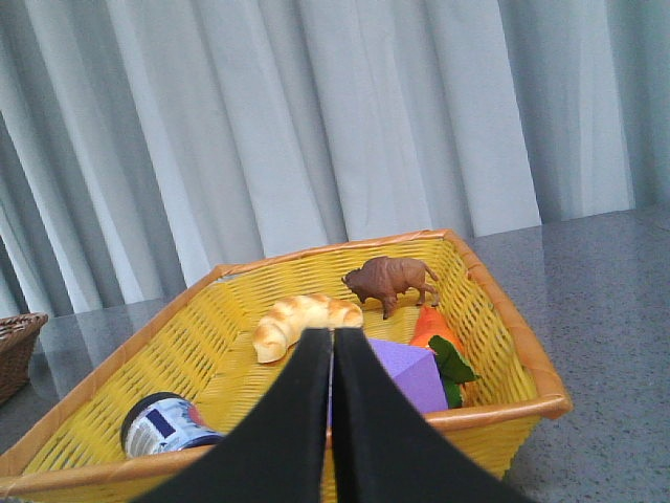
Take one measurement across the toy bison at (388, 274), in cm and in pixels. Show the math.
True size ≈ 5.1 cm
Edges: (384, 256), (396, 304)
Size in pixels = sqrt((396 - 384)^2 + (304 - 256)^2) = 49 px
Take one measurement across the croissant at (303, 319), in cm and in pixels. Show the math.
True size ≈ 10.2 cm
Edges: (253, 340), (348, 302)
Size in pixels = sqrt((348 - 253)^2 + (340 - 302)^2) = 102 px
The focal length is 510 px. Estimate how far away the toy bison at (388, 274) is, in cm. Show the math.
Depth = focal length * true size / size in pixels = 510 * 5.1 / 49 = 53.1 cm
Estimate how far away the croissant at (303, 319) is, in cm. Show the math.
Depth = focal length * true size / size in pixels = 510 * 10.2 / 102 = 51.0 cm
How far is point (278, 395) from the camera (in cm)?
8.3
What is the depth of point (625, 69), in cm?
69.2
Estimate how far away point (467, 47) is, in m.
0.70
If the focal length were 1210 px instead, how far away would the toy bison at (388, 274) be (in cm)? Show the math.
Depth = focal length * true size / size in pixels = 1210 * 5.1 / 49 = 125.9 cm
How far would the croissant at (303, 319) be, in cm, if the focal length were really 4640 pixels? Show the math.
Depth = focal length * true size / size in pixels = 4640 * 10.2 / 102 = 464.0 cm
